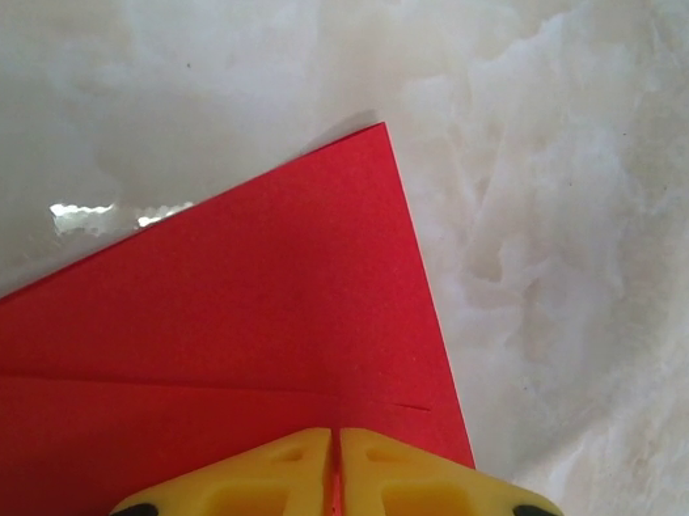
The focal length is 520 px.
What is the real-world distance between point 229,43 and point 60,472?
62 mm

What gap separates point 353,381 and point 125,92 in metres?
0.061

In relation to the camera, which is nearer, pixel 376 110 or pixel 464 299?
pixel 376 110

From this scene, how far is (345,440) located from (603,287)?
0.110m

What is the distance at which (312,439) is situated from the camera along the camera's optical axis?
0.273 feet

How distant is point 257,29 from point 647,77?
134mm

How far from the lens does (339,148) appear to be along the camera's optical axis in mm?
84

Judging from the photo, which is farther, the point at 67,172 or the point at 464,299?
the point at 464,299

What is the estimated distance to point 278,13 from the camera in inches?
2.96

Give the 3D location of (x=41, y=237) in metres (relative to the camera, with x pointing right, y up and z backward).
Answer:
(-0.036, 0.002, -0.060)

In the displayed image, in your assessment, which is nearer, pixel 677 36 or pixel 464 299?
pixel 464 299

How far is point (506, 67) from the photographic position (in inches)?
4.39

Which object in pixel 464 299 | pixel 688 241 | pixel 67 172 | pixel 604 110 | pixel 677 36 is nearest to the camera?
pixel 67 172

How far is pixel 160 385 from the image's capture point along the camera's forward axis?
72mm

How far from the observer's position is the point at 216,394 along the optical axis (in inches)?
3.05

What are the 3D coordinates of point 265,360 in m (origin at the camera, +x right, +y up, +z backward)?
(-0.013, -0.016, -0.082)

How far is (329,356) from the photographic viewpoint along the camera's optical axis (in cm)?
9.0

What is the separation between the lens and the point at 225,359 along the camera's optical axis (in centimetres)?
7.8

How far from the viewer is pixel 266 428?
0.084m

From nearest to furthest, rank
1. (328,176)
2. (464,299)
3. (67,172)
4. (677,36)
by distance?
(67,172)
(328,176)
(464,299)
(677,36)

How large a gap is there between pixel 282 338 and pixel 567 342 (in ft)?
0.325

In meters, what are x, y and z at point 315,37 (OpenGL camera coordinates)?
(-0.005, 0.034, -0.080)

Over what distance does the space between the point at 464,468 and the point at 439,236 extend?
0.047 meters
